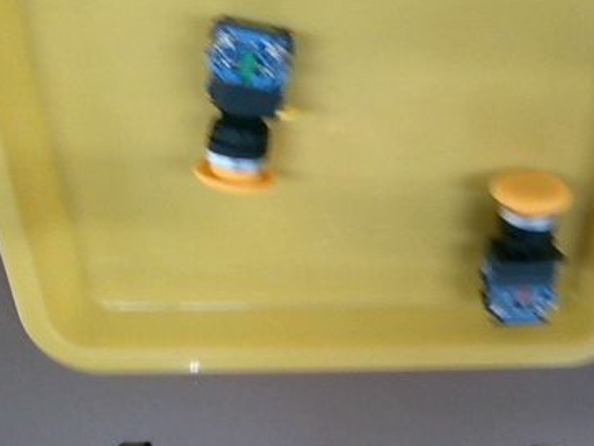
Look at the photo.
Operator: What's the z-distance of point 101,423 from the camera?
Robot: Approximately 16.6 inches.
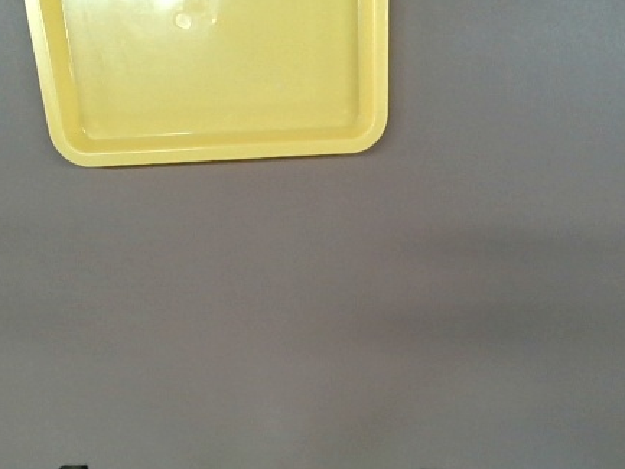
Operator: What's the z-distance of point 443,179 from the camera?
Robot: Approximately 23.8 inches.
